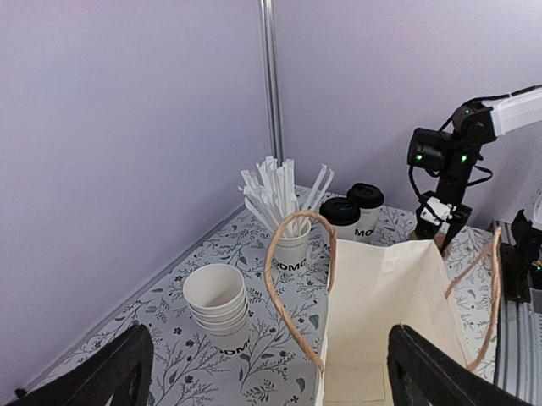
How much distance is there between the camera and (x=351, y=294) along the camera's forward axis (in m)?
0.30

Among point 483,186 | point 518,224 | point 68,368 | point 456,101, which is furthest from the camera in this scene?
point 483,186

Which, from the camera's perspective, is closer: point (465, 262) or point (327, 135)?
point (465, 262)

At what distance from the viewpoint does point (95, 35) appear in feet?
1.28

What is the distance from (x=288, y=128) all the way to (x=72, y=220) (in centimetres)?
70.1

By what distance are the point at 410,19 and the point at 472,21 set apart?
0.16 meters

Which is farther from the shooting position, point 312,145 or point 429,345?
point 312,145

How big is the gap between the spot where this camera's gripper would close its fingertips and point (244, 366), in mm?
405

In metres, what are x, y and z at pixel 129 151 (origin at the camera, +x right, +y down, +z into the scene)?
(-0.275, -0.093, 0.519)

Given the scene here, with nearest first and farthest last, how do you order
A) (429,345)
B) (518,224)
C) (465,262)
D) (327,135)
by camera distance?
(429,345) → (518,224) → (465,262) → (327,135)

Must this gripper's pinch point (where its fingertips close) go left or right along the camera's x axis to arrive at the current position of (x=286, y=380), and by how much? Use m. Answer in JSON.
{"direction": "right", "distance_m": 0.028}

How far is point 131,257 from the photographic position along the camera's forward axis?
57.0cm

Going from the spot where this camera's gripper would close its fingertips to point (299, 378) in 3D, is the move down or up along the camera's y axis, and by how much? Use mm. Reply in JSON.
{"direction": "down", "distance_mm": 235}

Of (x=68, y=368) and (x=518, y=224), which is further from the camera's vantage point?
(x=518, y=224)

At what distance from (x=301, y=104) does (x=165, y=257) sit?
595 mm

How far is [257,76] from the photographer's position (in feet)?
2.68

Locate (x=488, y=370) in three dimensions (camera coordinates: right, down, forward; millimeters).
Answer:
(378, 296, 335)

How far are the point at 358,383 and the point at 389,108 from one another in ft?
2.20

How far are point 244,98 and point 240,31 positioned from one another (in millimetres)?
194

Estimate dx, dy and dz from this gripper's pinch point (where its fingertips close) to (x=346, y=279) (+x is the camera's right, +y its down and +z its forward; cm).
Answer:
(8.2, 3.3, 19.5)

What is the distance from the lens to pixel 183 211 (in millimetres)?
681

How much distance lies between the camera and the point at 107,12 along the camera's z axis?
393 millimetres

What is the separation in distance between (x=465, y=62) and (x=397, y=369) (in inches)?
29.92

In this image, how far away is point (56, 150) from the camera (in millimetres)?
389

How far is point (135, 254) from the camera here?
0.58 meters

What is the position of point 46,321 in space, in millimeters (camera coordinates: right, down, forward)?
(-422, 234, 401)

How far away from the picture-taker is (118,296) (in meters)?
0.55
